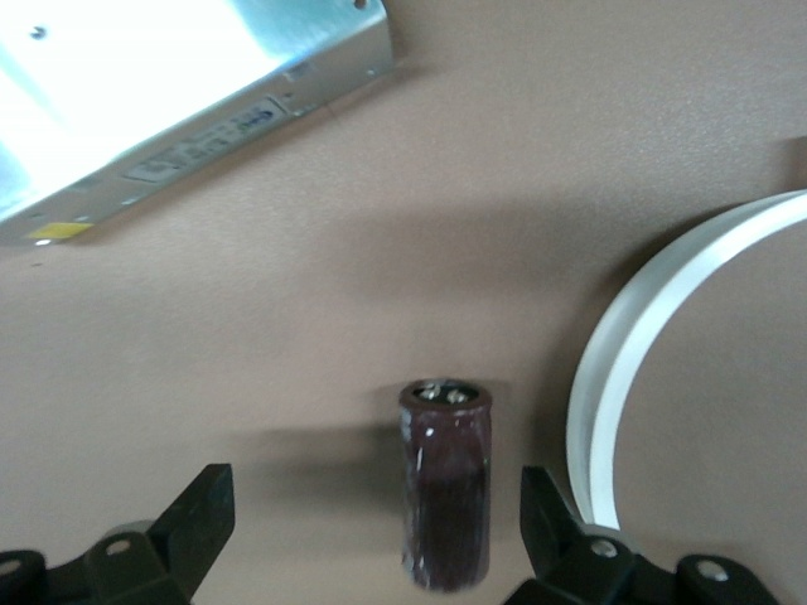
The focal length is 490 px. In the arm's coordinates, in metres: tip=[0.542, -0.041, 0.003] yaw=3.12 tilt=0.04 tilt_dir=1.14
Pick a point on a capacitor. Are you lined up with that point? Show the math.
Capacitor: at (445, 485)
Where the gripper would land: (379, 477)
Gap right in the image ≈ 0.023 m
Gap up in the image ≈ 0.008 m
Image right, in the arm's axes = (cos(yaw), sin(yaw)) = (cos(3.12), sin(3.12)) = (-1.000, 0.022)
Image up, in the arm's axes = (-sin(yaw), cos(yaw)) = (-0.022, -1.000)
Move = gap right · image right + gap up · image up = 0.023 · (-1.000, 0.022) + 0.008 · (-0.022, -1.000) = (-0.023, -0.007) m
Goal = tip + move = (0.542, -0.041) + (-0.023, -0.007) = (0.519, -0.048) m
Length of the move = √((-0.023)² + (-0.007)²) = 0.024 m
Lined up (within 0.02 m)? 0.024 ≥ 0.02, so no
